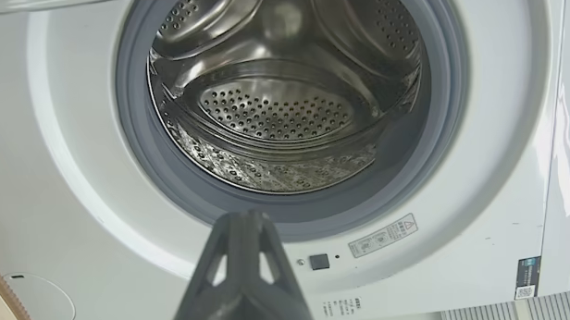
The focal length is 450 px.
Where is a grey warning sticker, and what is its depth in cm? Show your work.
Pixel: (400, 228)
Opposite edges: (351, 253), (414, 221)
Size in the image = √((414 - 351)² + (253 - 221)²) = 71 px
Physical size ≈ 8.2 cm
Distance from the camera = focal length × physical size / size in the image = 450 × 8.2 / 71 = 52.0 cm
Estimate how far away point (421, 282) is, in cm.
53.8
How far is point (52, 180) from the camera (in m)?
0.510
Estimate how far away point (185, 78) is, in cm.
84.7
